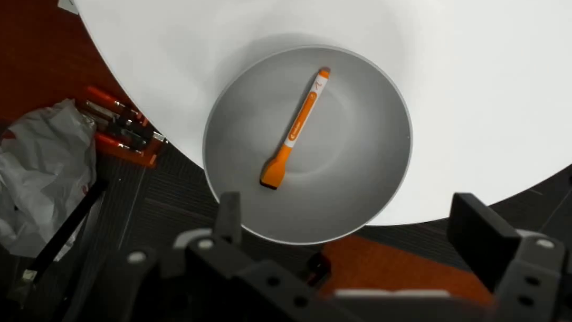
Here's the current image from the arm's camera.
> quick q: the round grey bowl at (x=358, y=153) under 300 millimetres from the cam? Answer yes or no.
no
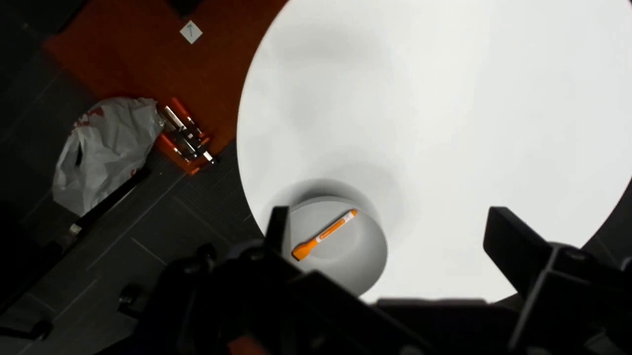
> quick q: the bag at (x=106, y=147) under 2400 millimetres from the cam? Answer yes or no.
yes
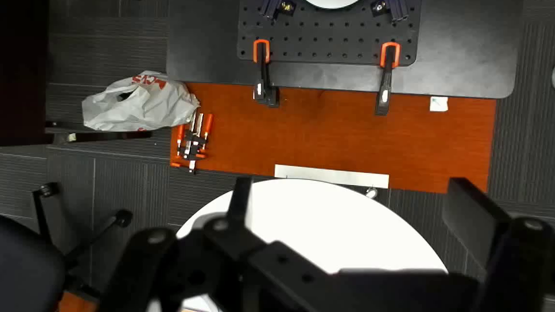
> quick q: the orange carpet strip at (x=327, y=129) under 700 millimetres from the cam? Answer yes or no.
no
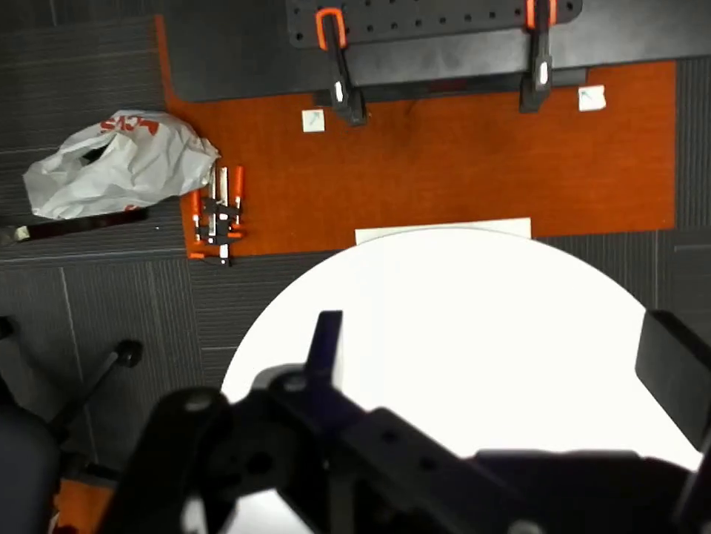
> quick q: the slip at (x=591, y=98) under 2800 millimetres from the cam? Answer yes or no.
yes
